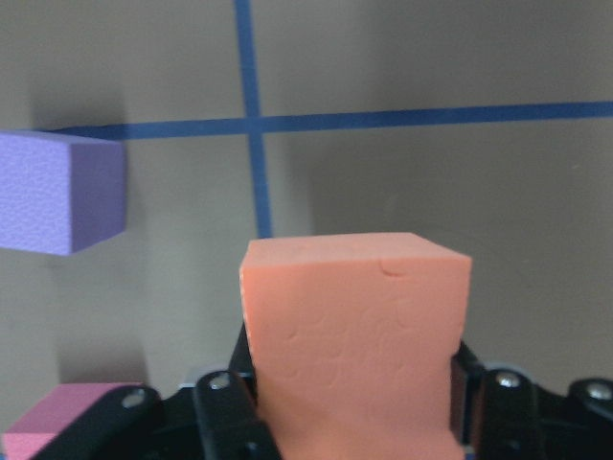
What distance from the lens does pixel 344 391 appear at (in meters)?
0.13

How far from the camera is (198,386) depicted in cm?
10.5

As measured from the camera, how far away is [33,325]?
30.2 cm

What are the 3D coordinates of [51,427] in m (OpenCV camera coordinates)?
(-0.154, 0.117, 0.261)

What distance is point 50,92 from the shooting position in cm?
27.5

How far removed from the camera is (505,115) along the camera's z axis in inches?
10.77

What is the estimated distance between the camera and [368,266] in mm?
120

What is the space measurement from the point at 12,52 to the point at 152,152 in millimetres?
102

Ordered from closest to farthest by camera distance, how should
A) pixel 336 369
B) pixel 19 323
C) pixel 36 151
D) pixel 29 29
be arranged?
pixel 336 369
pixel 36 151
pixel 29 29
pixel 19 323

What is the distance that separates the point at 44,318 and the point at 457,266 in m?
0.29

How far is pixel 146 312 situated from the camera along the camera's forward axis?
299mm

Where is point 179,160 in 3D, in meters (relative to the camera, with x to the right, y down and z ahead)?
(-0.084, -0.043, 0.281)

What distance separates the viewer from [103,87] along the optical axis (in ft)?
0.90

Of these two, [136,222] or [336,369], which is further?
[136,222]

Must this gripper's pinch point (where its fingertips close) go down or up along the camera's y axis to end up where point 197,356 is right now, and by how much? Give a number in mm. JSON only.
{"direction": "down", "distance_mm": 49}

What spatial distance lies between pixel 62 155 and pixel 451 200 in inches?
8.71

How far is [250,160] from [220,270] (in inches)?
2.93

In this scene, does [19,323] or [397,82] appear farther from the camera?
[19,323]

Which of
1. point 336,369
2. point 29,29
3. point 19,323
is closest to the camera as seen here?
point 336,369

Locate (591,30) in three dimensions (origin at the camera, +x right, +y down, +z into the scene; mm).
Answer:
(164, -117, 263)

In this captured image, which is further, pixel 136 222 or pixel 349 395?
pixel 136 222

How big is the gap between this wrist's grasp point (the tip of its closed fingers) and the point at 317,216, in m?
0.14

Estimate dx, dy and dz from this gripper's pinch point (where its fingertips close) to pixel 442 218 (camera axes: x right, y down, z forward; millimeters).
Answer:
(70, -45, 126)

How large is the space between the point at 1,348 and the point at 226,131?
216 millimetres

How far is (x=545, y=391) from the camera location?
0.11 m

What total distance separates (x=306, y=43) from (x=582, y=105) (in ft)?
0.56

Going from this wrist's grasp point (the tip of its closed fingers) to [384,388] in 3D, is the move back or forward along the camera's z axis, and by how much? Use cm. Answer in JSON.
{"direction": "back", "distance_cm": 3.2}
